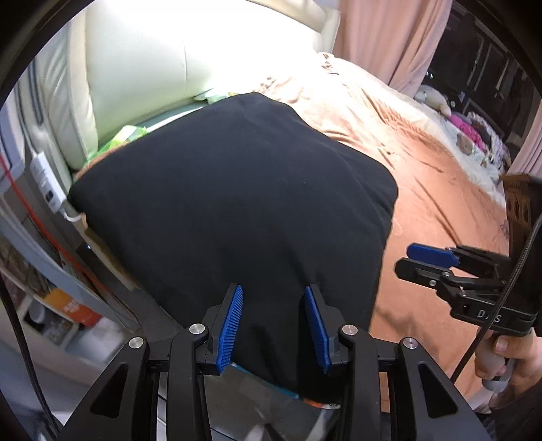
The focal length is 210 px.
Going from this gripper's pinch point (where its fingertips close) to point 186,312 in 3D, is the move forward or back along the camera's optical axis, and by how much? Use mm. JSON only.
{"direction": "back", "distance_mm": 23}

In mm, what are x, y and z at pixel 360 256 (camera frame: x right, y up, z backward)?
(69, -17, -150)

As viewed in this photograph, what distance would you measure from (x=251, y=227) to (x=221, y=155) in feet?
0.245

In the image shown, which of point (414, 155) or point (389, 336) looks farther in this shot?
point (414, 155)

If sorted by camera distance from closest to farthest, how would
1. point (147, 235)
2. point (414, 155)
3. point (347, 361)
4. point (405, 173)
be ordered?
point (347, 361), point (147, 235), point (405, 173), point (414, 155)

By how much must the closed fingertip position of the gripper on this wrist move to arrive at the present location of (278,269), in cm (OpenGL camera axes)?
(0.5, 1.2, -0.1)

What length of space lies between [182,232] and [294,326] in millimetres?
91

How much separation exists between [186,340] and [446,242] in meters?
0.499

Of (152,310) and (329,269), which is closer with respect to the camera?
(329,269)

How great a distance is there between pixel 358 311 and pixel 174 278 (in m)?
0.123

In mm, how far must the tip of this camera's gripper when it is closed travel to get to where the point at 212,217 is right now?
61

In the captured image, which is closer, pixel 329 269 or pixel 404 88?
pixel 329 269

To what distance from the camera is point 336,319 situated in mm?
83

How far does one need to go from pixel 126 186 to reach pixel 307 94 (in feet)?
1.638

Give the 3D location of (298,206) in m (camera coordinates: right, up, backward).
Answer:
(0.020, 0.021, -0.157)

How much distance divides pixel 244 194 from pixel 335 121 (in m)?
0.457

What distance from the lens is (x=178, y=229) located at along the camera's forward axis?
12.4 cm

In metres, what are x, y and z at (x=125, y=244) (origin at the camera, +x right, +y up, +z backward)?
(-0.092, -0.006, -0.108)

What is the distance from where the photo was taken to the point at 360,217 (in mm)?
169

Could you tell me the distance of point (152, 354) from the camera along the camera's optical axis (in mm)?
61

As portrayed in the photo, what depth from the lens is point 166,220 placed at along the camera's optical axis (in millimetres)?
124

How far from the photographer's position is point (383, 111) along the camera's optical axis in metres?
0.707

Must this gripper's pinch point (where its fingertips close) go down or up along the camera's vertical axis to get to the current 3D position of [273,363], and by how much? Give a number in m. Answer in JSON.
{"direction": "down", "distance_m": 0.040}

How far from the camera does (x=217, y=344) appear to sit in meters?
0.069

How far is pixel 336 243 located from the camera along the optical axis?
5.89 inches

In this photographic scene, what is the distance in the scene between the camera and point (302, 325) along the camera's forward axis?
11.7 cm

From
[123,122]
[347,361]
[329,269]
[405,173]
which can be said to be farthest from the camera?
[405,173]
